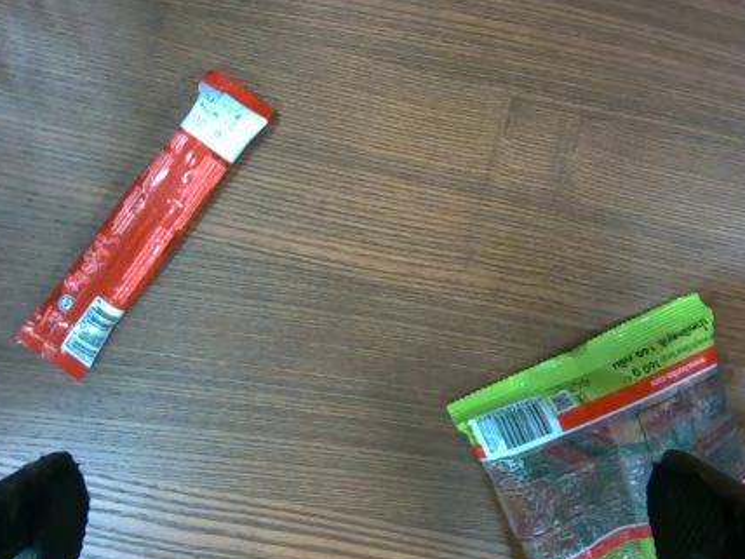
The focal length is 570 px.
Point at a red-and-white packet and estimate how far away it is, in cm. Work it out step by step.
Position in the image: (65, 333)
Opposite edges: (48, 359), (245, 86)
Apparent size = √((245 - 48)² + (359 - 86)²) = 337 px
Actual size ≈ 15.2 cm
Depth = focal length × actual size / apparent size = 570 × 15.2 / 337 = 25.7 cm
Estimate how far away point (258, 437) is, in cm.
27.5
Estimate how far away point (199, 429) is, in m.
0.27
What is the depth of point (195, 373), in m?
0.27
